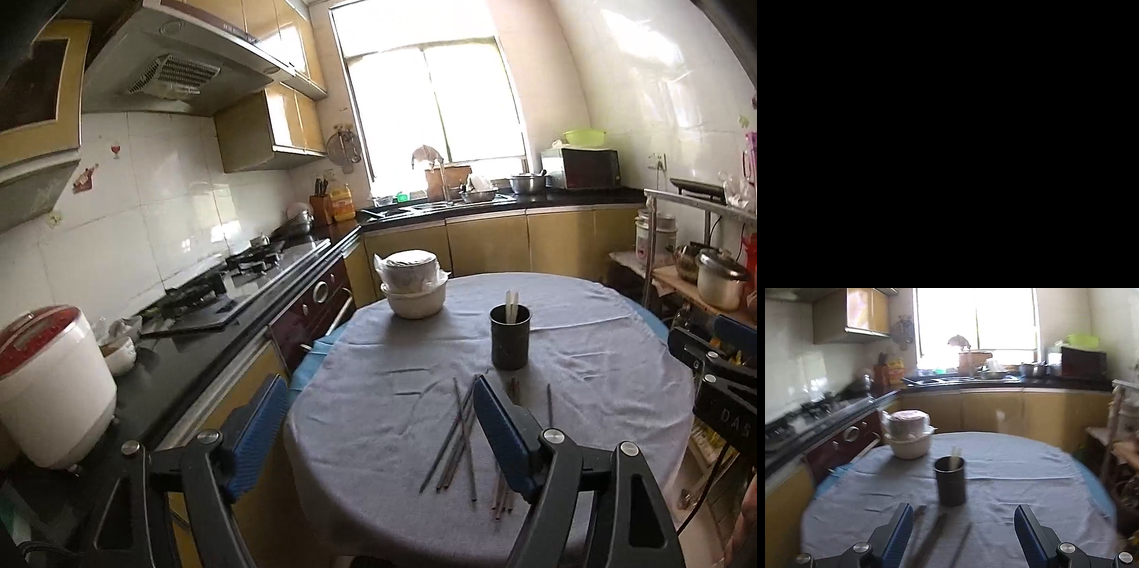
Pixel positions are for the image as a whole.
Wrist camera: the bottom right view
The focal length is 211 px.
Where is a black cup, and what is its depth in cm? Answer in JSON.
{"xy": [950, 481], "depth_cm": 47.4}
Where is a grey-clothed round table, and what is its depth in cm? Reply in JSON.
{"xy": [1027, 477], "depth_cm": 59.7}
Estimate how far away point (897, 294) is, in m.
1.535
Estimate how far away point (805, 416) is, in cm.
84.2
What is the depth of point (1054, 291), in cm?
142.3
